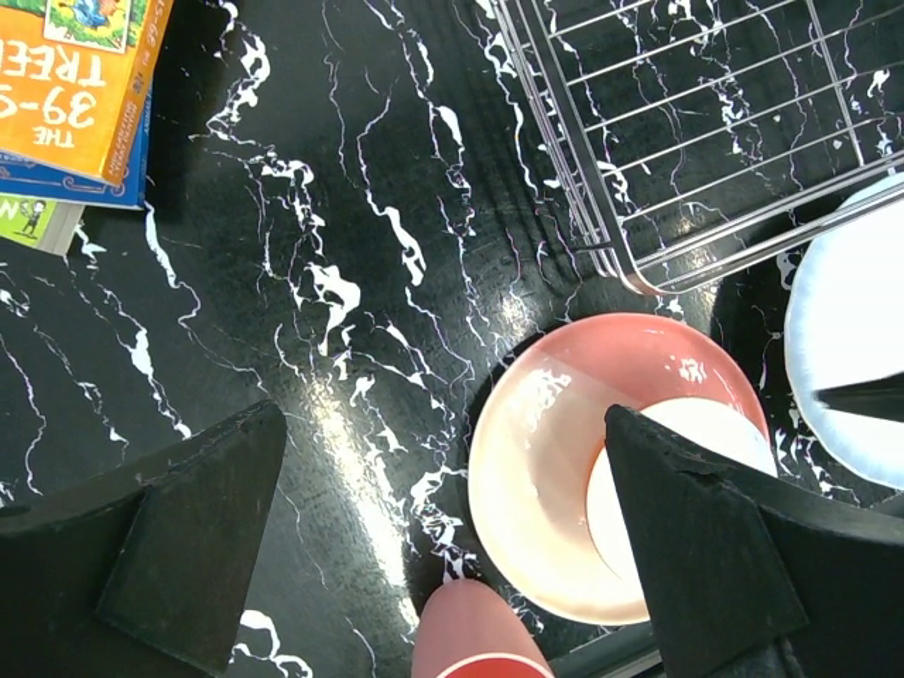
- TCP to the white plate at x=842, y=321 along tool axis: 17cm
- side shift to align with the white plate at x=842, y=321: right by 26cm
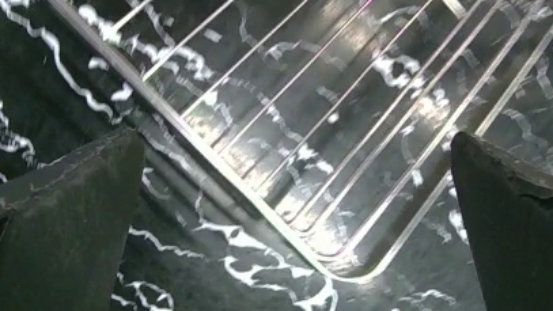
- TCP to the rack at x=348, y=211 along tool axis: 8cm
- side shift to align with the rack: right by 3cm
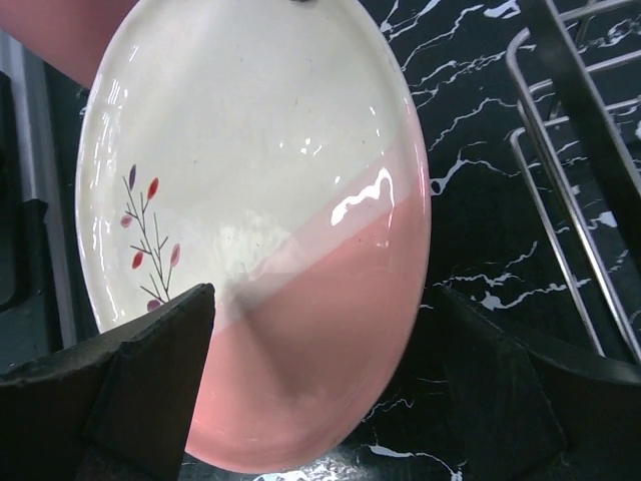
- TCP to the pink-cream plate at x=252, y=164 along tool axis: 4cm
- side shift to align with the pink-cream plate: left by 3cm
